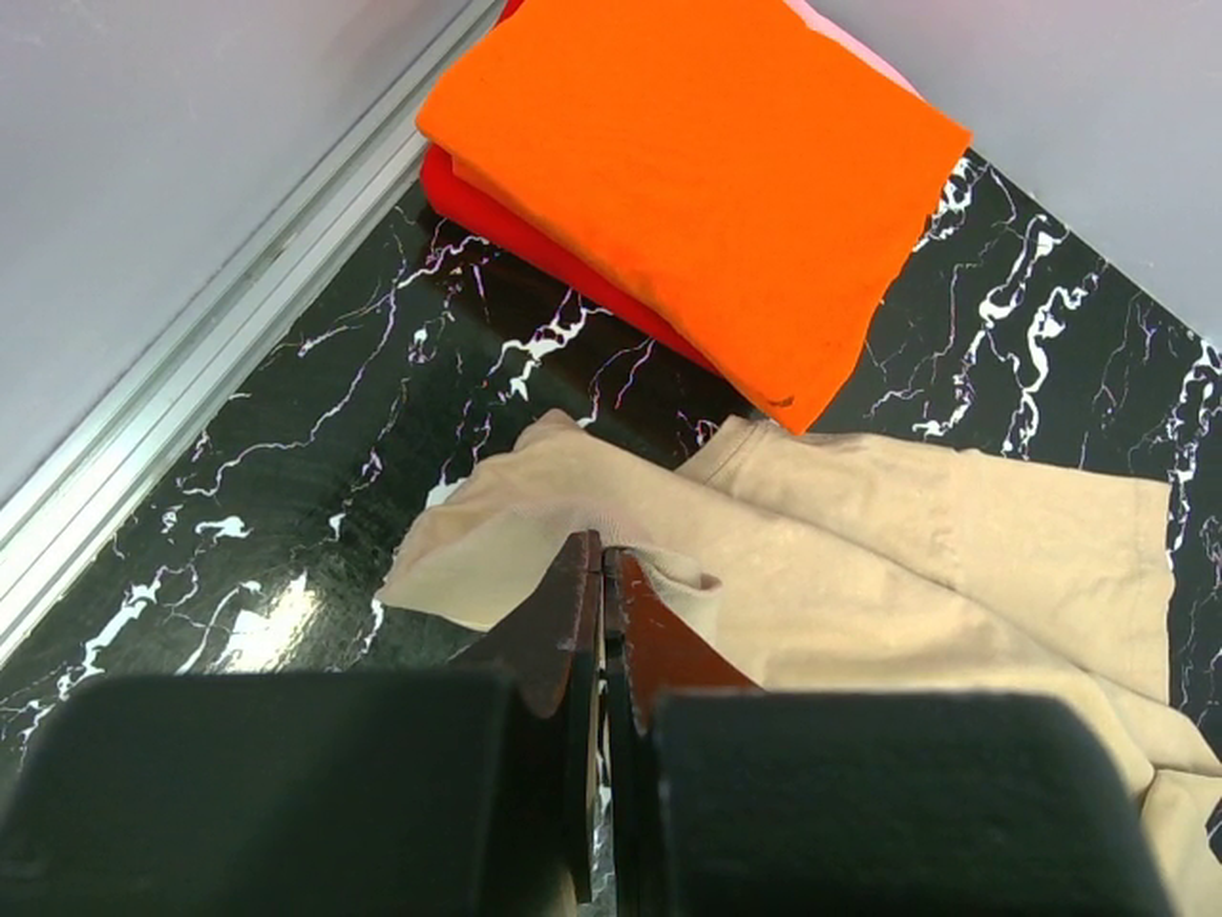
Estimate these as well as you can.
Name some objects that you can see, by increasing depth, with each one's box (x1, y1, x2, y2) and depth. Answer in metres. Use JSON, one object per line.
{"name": "orange folded cloth", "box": [418, 0, 968, 432], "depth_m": 0.353}
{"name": "red folded cloth", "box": [420, 0, 712, 371], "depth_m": 0.377}

